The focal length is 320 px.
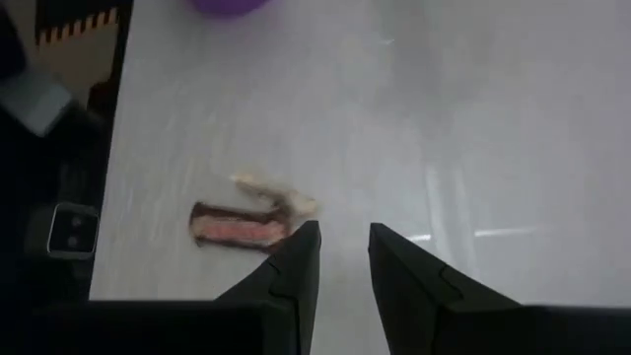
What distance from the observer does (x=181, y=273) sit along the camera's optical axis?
10.93 inches

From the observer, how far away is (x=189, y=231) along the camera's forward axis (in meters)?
0.288

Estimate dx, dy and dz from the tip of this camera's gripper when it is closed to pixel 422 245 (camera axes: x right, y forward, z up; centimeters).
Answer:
(7.4, 14.7, -3.4)

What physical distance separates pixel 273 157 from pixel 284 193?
0.151 ft

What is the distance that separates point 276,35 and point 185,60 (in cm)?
10.1

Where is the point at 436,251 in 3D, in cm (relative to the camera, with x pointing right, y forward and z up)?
(9.5, 25.3, -5.8)

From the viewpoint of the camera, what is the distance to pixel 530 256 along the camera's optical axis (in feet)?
0.795

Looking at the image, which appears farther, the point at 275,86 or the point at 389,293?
the point at 275,86

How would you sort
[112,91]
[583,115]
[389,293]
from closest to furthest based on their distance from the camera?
[389,293] < [583,115] < [112,91]

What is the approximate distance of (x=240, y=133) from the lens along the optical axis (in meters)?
0.308

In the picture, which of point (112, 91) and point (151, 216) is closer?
point (151, 216)

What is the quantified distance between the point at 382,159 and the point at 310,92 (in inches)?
3.79

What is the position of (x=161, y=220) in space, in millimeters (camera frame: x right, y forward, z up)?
(-143, 294, -38)

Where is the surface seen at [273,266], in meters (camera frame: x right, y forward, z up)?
(-0.010, 0.072, -0.020)

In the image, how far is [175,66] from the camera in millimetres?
342

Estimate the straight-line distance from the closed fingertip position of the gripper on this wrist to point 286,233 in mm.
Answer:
162

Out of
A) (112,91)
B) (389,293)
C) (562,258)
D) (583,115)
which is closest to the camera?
(389,293)

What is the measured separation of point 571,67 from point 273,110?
268mm

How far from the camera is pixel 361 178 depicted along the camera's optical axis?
279 mm

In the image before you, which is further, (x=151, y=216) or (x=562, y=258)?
(x=151, y=216)

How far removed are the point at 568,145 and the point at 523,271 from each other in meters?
0.111

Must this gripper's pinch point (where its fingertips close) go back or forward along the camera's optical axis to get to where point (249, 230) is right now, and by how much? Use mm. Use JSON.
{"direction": "forward", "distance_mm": 161}

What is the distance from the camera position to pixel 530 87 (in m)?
0.278

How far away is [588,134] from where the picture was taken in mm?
260

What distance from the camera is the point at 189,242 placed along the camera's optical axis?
0.285 meters

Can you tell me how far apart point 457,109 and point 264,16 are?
0.222 meters

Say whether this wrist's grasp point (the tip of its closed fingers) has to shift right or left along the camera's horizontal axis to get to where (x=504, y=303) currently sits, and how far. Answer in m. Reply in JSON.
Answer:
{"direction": "right", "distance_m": 0.025}
